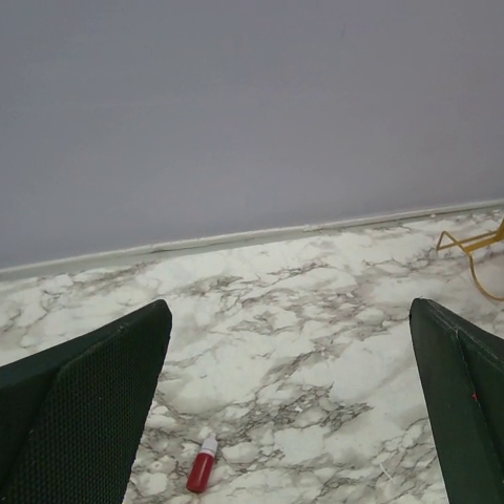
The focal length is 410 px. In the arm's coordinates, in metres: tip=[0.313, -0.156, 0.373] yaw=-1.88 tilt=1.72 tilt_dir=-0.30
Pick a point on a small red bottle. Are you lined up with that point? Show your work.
Small red bottle: at (197, 482)
Spot straight below the gripper: below the image
Offset right in the image ≈ -0.077 m
Offset up in the image ≈ 0.063 m
Image right, in the arm's axes = (cos(yaw), sin(yaw)) = (cos(-1.88), sin(-1.88)) = (-0.304, -0.953)
Image up, in the arm's axes = (-sin(yaw), cos(yaw)) = (0.953, -0.304)
Move = offset right × image right + offset up × image up = -0.077 × (-0.304, -0.953) + 0.063 × (0.953, -0.304) = (0.083, 0.054) m
Target = tip + move = (0.313, -0.156) + (0.083, 0.054) = (0.396, -0.102) m
Length of the move = √(0.083² + 0.054²) = 0.099 m
Lined up (within 0.02 m)? 0.099 ≥ 0.02, so no
